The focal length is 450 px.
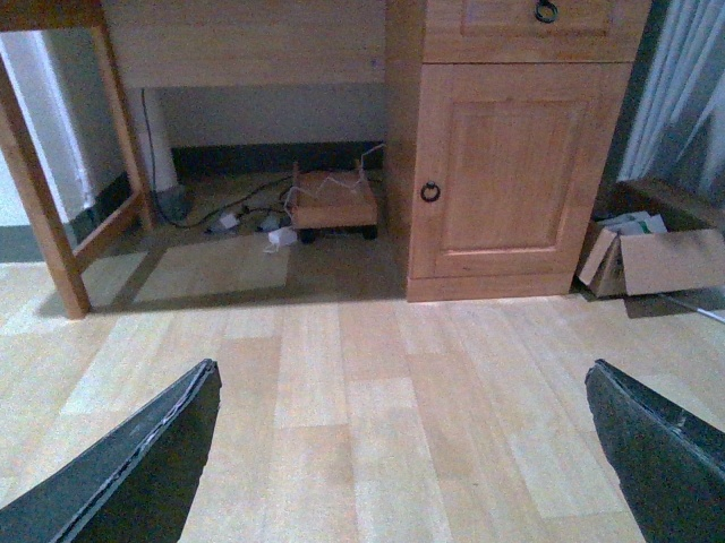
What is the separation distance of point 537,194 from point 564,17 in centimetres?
33.2

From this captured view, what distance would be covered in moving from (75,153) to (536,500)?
134.9 centimetres

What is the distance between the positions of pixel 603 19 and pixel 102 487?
3.319 ft

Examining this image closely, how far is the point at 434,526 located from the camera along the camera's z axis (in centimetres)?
61.9

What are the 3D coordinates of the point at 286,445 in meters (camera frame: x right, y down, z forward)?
(-0.126, 0.276, 0.737)

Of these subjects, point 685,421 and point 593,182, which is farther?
point 593,182

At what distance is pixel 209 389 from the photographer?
0.308 ft

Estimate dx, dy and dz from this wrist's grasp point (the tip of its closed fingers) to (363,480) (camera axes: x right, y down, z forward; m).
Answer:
(-0.007, 0.285, 0.579)

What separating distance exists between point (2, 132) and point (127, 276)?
484mm

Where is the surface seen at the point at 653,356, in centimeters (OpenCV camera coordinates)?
(59.0, 16.3, 90.9)

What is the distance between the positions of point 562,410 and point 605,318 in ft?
1.049

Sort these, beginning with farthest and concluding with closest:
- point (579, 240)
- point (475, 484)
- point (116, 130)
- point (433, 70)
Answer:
point (116, 130) > point (579, 240) > point (433, 70) > point (475, 484)

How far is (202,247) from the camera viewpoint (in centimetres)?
136.2

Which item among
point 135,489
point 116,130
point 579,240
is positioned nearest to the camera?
point 135,489

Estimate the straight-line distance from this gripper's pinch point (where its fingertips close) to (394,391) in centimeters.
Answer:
76.5

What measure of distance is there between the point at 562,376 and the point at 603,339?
162 mm

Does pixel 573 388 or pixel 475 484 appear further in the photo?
pixel 573 388

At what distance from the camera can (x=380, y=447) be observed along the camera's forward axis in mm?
733

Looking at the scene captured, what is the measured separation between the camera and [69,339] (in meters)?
0.993

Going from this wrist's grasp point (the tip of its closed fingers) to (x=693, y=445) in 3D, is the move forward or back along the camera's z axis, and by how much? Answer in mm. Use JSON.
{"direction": "back", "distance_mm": 28}

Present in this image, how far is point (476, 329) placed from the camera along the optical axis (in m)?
0.989

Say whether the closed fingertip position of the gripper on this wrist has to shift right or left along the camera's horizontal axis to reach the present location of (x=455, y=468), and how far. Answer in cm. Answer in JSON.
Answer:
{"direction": "right", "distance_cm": 13.7}

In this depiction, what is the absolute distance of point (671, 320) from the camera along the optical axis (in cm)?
99.9

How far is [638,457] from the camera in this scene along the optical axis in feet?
0.276

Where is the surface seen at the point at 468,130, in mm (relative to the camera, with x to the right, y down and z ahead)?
(209, -290, 890)

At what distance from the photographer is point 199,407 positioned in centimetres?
8.8

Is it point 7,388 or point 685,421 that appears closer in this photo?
point 685,421
